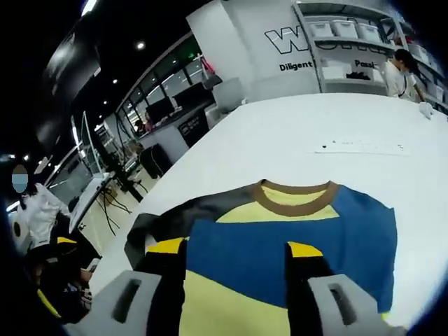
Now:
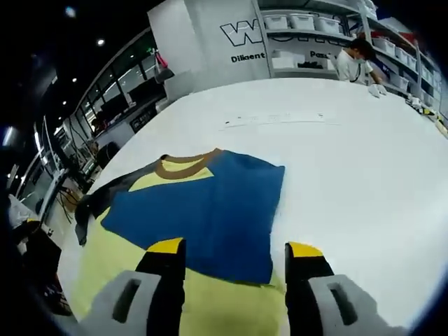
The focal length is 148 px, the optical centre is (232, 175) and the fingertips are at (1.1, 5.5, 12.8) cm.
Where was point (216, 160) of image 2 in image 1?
[338, 197]
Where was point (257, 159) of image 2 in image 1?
[373, 199]
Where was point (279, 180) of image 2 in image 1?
[394, 224]
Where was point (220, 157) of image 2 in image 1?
[340, 194]
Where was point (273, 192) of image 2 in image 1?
[391, 236]
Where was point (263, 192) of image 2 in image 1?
[385, 236]
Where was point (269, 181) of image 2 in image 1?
[388, 225]
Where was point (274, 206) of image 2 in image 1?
[394, 252]
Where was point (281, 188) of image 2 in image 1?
[395, 232]
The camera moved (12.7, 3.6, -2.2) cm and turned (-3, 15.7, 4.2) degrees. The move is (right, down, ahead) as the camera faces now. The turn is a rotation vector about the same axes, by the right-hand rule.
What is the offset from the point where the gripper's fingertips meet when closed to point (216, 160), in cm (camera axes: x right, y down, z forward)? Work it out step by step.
Same point in image 1: (338, 197)
Lens distortion: too large to triangulate
Estimated depth: about 23.5 cm
Right of the camera = (x - centre x) * depth / focal length = (216 - 232) * 23.5 / 148 = -2.5 cm
Down from the camera = (y - centre y) * depth / focal length = (160 - 175) * 23.5 / 148 = -2.4 cm
From the fingertips = (right, down, depth) - fingertips = (-2.5, -2.4, 23.5) - (1.1, 5.5, 12.8) = (-3.6, -7.9, 10.7) cm
Is that point where the fingertips would close? no
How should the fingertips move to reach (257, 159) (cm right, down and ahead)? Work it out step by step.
Same point in image 1: (373, 199)
Lens distortion: too large to triangulate
Estimated depth: about 21.4 cm
Right of the camera = (x - centre x) * depth / focal length = (257 - 232) * 21.4 / 148 = 3.6 cm
Down from the camera = (y - centre y) * depth / focal length = (159 - 175) * 21.4 / 148 = -2.3 cm
From the fingertips = (right, down, depth) - fingertips = (3.6, -2.3, 21.4) - (1.1, 5.5, 12.8) = (2.5, -7.8, 8.6) cm
Is that point where the fingertips would close? no
